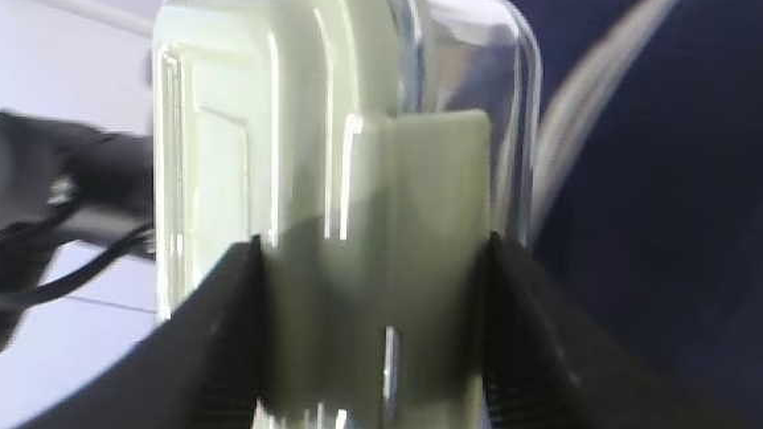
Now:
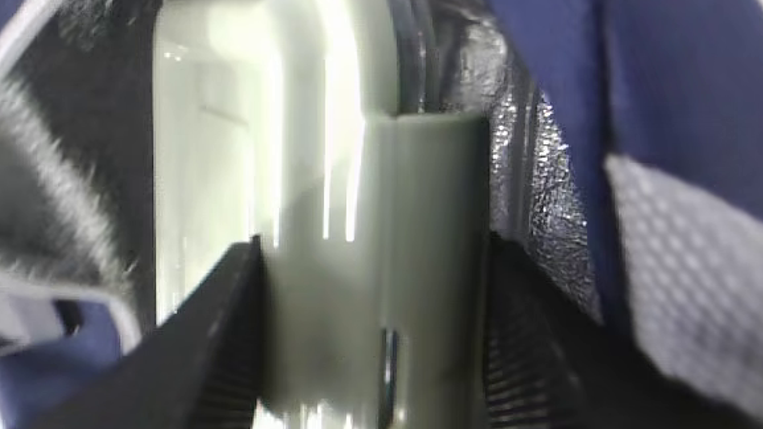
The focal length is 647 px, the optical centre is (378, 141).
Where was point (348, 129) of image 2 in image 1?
moved
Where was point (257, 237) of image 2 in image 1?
moved
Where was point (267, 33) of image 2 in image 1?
moved
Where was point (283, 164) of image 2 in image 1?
moved
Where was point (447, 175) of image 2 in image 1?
moved
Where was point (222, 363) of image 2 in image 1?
on the gripper
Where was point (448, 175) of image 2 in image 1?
moved
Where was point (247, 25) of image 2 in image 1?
moved
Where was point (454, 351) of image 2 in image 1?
moved
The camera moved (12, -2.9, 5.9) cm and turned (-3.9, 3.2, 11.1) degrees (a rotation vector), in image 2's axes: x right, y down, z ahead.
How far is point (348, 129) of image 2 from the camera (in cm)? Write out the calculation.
In image 1: it moved, so can't triangulate
Estimated depth: about 9.3 cm
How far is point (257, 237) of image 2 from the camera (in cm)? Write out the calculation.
In image 1: it moved, so can't triangulate
Estimated depth: about 10.8 cm
